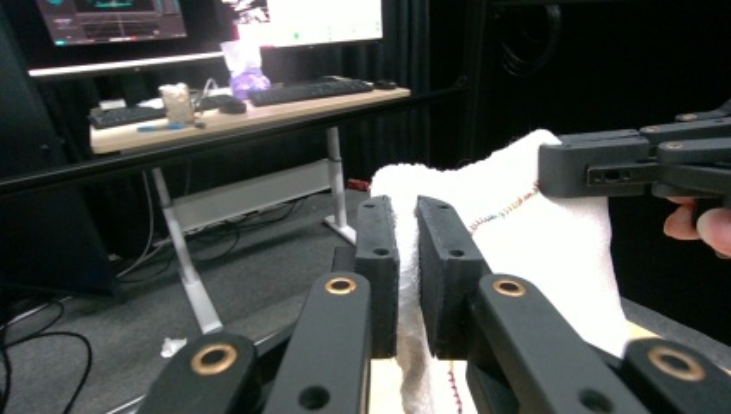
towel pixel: (x=533, y=233)
